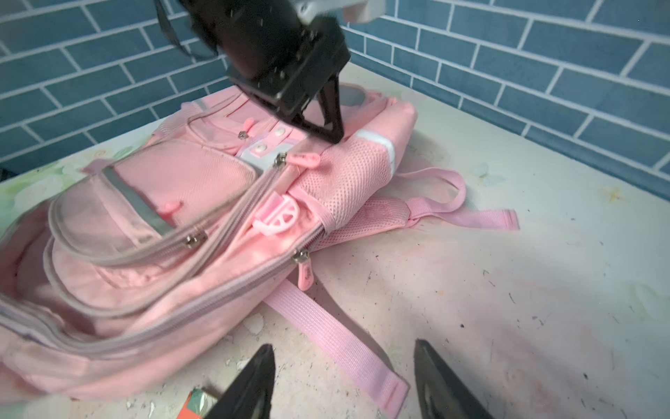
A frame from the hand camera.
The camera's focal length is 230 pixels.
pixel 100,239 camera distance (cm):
22.7
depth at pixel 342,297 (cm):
24.4
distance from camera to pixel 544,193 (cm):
31.0
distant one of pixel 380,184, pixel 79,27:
pixel 79,27
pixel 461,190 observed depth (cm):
31.2
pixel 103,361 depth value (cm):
15.5
